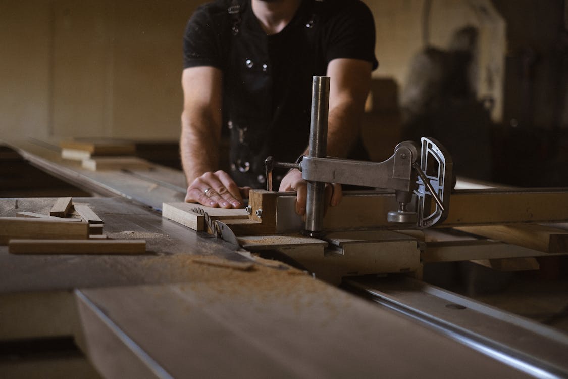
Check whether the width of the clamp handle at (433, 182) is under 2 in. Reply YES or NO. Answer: NO
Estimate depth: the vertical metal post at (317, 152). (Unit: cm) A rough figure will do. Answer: around 219 cm
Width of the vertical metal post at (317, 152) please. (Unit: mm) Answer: around 38 mm
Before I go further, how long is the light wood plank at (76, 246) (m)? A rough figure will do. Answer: around 0.28 m
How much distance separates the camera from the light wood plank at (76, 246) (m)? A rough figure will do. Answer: around 2.01 m
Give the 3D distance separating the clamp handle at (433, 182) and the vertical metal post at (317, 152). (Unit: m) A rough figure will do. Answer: around 0.27 m
